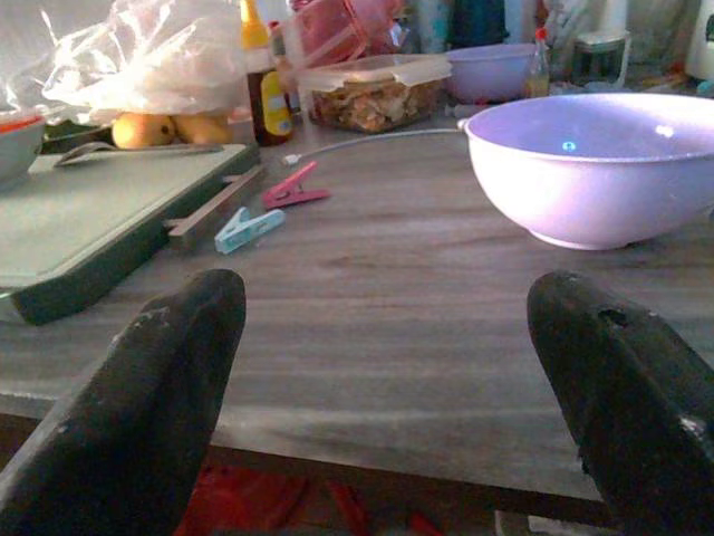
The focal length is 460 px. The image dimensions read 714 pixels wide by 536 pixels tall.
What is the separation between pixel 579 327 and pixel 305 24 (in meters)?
0.584

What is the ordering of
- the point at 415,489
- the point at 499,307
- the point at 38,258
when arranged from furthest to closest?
the point at 38,258
the point at 499,307
the point at 415,489

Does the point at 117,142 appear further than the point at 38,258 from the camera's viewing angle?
Yes

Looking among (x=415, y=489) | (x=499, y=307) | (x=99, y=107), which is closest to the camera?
(x=415, y=489)

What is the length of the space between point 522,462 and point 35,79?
0.617 metres

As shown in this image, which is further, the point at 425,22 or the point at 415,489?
the point at 425,22

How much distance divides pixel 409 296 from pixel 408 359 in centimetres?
4.4

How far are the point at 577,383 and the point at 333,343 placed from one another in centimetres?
12.4

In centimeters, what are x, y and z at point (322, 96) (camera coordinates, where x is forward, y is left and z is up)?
(51.5, 3.9, 19.0)

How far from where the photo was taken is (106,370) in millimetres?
61

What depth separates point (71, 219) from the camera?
30.8cm

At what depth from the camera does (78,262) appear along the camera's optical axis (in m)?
0.245

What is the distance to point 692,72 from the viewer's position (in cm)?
52.3

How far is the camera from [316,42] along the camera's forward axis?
22.28 inches

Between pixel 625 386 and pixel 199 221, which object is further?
pixel 199 221

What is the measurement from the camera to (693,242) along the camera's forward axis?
0.741ft

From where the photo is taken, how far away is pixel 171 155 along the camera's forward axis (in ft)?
1.454

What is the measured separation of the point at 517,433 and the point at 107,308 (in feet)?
0.676

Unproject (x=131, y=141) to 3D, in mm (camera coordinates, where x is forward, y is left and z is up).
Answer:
(483, 240, 131)

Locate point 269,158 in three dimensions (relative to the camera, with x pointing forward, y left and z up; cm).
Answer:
(46.2, 8.9, 10.8)

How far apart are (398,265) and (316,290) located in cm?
4.7

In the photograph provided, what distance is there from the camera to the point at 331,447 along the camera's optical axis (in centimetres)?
15.3

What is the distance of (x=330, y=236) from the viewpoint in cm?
28.3
